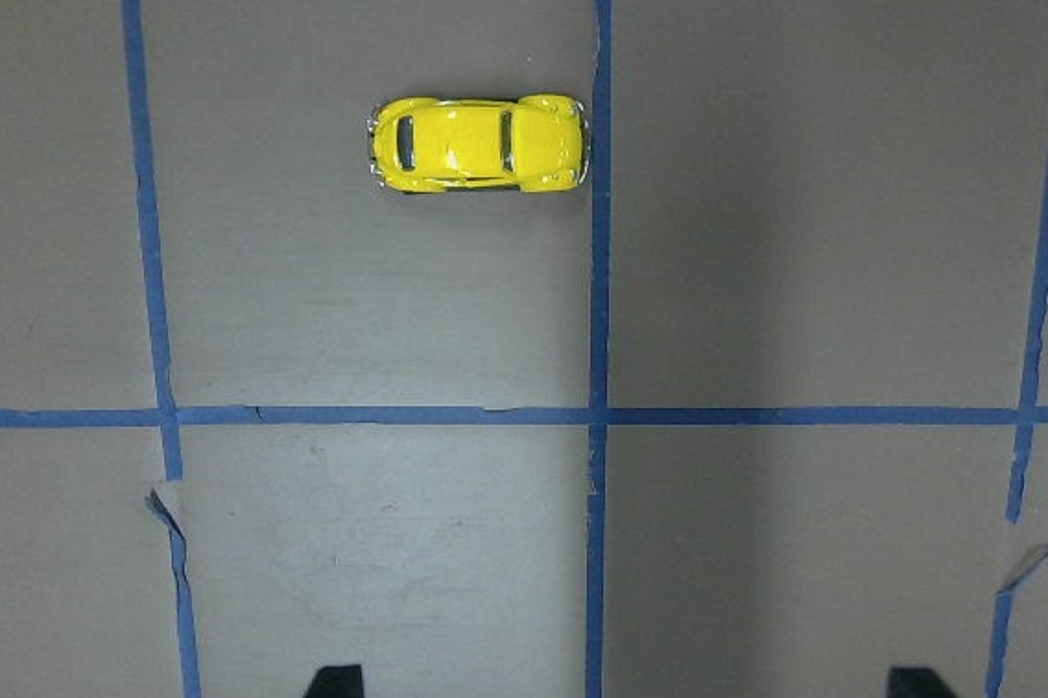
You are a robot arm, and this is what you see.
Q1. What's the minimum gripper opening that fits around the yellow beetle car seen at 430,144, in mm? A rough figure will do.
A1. 42mm.

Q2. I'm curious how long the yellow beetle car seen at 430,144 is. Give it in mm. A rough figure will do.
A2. 111mm.

